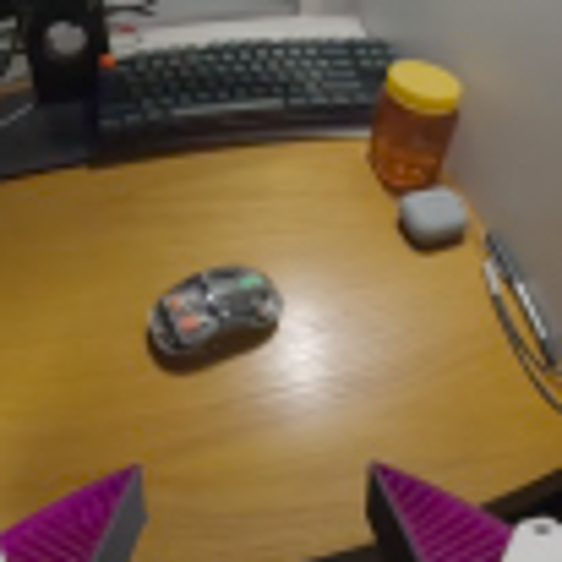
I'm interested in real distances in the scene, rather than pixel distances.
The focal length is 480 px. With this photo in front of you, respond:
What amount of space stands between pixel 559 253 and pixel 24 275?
47.2 centimetres

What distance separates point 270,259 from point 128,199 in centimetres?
15.8

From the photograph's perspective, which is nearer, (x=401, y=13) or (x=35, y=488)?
(x=35, y=488)

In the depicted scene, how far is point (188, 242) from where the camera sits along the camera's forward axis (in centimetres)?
42.3

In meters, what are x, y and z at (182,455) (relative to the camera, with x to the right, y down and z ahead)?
(-0.067, 0.121, 0.312)

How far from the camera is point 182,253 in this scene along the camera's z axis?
0.416 metres

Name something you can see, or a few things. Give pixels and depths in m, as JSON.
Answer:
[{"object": "counter", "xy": [57, 368], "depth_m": 0.341}]

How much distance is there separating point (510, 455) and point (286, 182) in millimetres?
331

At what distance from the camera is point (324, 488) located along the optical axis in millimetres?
305

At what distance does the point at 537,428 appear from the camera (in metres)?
0.339

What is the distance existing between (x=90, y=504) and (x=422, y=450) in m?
0.268

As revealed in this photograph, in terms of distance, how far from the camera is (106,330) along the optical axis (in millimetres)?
365

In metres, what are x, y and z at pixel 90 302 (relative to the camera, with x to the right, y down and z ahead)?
(-0.160, 0.018, 0.380)

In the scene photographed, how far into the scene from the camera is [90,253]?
41.0 cm

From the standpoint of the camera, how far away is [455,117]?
43.0 cm

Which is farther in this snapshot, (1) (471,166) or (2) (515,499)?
(1) (471,166)

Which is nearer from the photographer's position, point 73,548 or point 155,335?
point 73,548

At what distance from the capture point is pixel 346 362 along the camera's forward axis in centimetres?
36.5
